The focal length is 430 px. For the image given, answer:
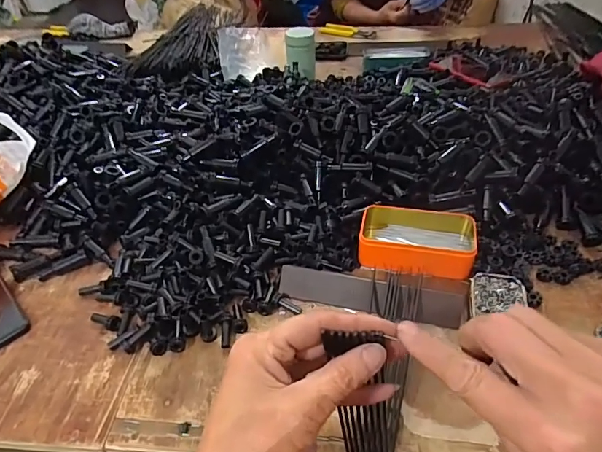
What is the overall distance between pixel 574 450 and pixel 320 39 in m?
1.103

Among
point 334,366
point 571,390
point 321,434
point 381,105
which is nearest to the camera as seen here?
point 571,390

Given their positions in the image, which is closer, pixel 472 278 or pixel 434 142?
pixel 472 278

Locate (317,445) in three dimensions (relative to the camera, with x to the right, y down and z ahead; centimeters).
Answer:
(1.6, 20.8, 40.5)

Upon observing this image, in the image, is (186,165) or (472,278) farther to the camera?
(186,165)

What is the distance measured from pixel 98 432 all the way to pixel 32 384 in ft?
0.337

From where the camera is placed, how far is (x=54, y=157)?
692 millimetres

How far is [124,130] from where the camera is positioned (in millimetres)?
717

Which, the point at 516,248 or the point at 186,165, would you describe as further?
the point at 186,165

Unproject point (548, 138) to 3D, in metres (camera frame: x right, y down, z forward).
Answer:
(0.359, -0.127, 0.619)

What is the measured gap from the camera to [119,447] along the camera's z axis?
0.414 m

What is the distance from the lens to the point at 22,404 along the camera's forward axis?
1.463ft

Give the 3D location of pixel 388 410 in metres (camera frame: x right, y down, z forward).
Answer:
(0.086, 0.180, 0.419)

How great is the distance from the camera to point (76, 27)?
1.166m

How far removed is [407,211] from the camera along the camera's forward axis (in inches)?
23.23

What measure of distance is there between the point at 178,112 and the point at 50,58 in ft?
1.204

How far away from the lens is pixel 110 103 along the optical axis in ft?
2.660

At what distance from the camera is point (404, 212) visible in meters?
0.592

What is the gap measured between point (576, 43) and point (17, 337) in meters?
1.198

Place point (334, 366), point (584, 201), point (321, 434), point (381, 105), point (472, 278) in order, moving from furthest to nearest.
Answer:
point (381, 105)
point (584, 201)
point (472, 278)
point (321, 434)
point (334, 366)

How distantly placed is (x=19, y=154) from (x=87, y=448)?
445mm

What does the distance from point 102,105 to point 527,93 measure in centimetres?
74.8

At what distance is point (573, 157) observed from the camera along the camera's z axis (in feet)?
2.033
